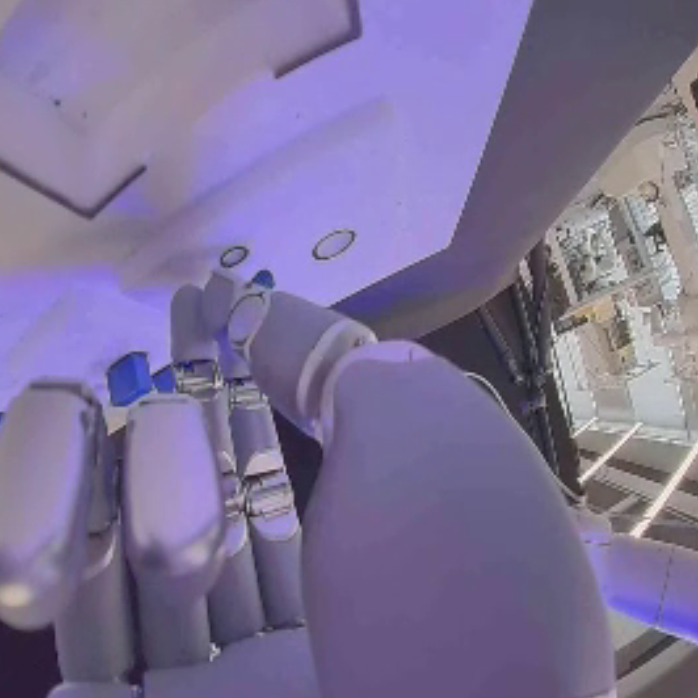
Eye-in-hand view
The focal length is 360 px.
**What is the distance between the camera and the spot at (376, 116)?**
Around 113 millimeters.

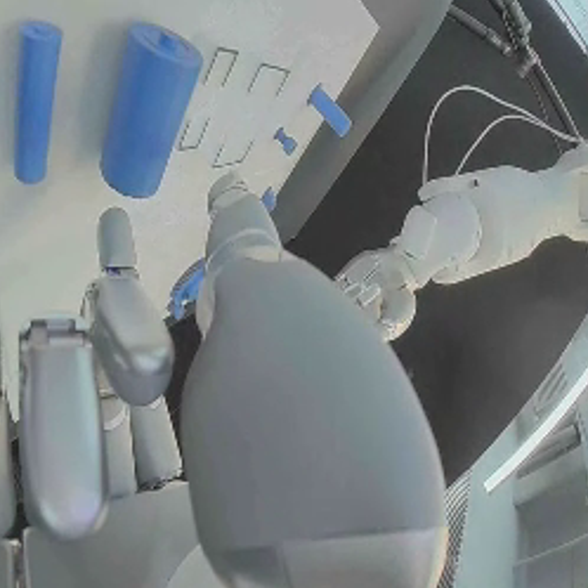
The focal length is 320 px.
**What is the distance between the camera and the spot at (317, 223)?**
Around 870 millimeters.

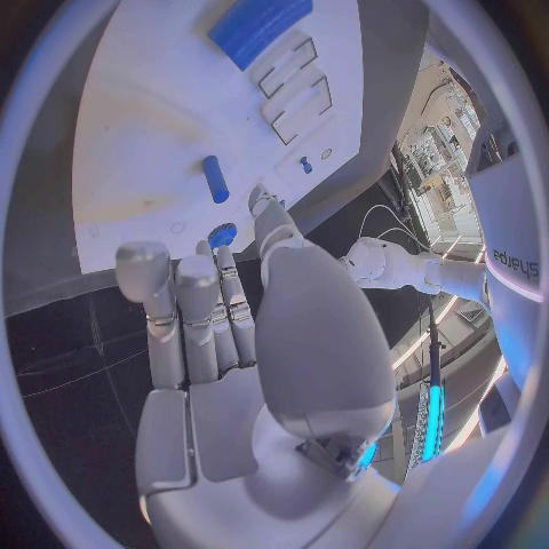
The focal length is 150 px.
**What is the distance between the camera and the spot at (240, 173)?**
Around 188 millimeters.

